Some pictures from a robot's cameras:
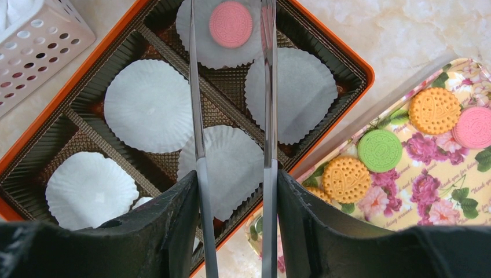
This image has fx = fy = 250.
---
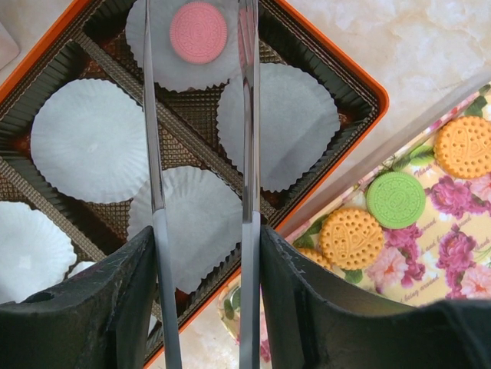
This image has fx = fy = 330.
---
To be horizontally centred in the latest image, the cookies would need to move left.
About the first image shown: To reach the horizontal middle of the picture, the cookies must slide left.
